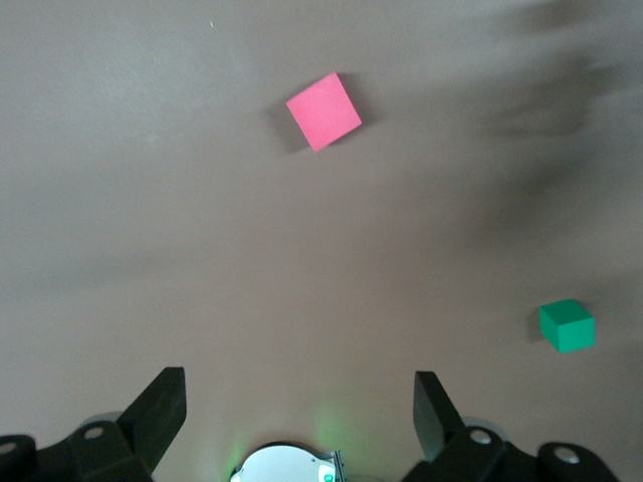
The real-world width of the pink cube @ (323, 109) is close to 5.8 centimeters.
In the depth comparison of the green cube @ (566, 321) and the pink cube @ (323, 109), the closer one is the pink cube.
